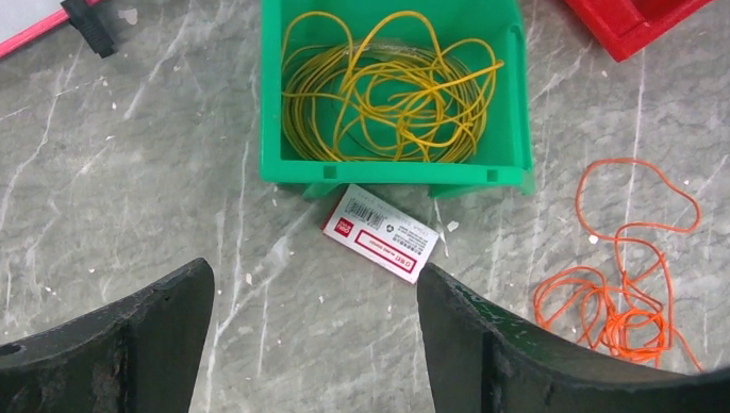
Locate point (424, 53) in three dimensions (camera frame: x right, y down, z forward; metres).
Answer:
(0.040, -0.105, 0.321)

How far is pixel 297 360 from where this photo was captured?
0.963 feet

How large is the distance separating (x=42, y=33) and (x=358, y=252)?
0.770ft

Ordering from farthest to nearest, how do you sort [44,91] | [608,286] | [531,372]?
[608,286] > [44,91] > [531,372]

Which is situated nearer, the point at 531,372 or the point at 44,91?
the point at 531,372

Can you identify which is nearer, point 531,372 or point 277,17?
point 531,372

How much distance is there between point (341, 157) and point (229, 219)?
0.083 meters

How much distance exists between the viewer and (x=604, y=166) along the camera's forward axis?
1.195 ft

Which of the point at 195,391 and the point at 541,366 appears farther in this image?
the point at 195,391

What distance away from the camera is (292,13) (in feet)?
0.878

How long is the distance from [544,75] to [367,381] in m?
0.261

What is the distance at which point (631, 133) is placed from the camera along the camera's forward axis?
37.4 cm

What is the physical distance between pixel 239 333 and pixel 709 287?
1.179ft

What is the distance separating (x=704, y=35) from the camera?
402 millimetres

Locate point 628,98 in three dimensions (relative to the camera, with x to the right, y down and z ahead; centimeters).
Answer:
(20.7, -8.5, 37.7)

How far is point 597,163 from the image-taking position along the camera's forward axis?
1.188 ft

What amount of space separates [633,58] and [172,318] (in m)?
0.406

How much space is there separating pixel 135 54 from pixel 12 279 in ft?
0.522

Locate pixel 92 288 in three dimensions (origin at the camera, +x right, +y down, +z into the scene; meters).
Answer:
(-0.168, 0.051, 0.269)

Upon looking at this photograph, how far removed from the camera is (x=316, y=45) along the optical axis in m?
0.300

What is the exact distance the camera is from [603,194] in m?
0.361

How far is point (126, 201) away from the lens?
0.279 metres

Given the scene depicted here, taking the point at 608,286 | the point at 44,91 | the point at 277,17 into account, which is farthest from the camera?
the point at 608,286
